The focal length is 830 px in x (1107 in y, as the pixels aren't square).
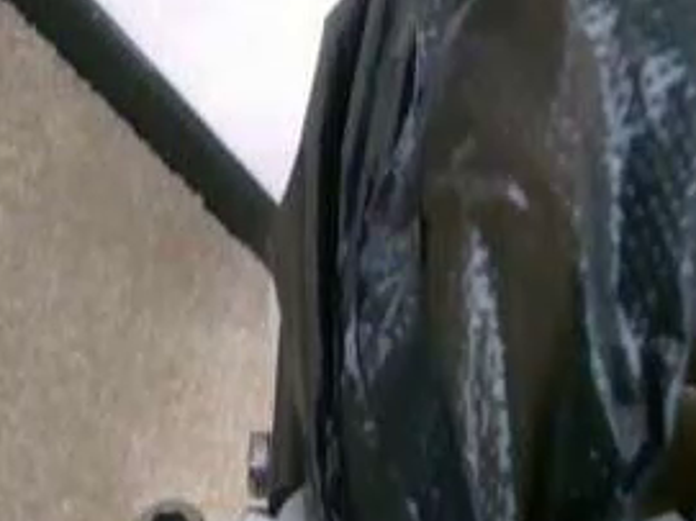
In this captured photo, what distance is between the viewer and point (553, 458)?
3.02 inches

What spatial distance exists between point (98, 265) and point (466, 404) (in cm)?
56.0

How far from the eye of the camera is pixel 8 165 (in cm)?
55.4

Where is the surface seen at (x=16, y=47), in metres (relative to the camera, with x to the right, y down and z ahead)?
(-0.230, -0.111, 0.571)

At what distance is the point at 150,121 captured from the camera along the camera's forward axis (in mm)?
640

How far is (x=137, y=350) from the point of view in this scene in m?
0.624

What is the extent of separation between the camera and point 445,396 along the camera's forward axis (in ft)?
0.266

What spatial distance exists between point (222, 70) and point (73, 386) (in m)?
0.197

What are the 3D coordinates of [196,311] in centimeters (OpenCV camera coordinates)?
(-12.4, 3.2, 67.8)

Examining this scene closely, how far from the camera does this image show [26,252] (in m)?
0.558

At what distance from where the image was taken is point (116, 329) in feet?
2.003

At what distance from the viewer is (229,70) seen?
59.1cm

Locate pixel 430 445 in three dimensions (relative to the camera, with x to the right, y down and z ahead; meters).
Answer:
(0.008, 0.014, 0.082)

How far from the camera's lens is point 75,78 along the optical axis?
608mm
